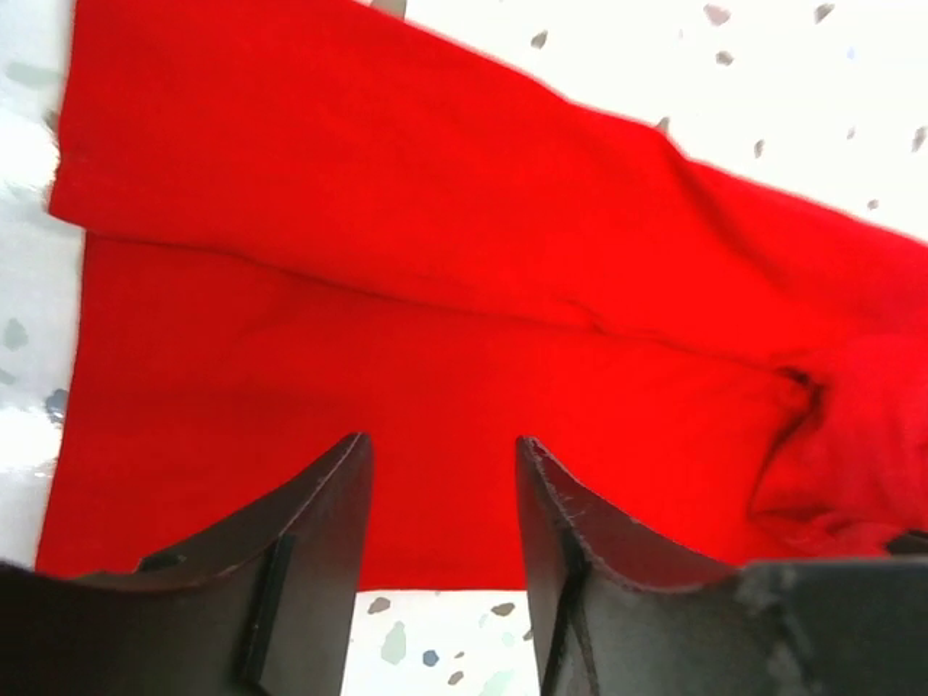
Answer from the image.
1. After a 0.05 metres push forward along its pointing axis, is the end effector still shy of the red fabric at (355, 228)?
Yes
2. Would the gripper have to move left or right to meet the red fabric?
With respect to the fingers, the red fabric is located on the left.
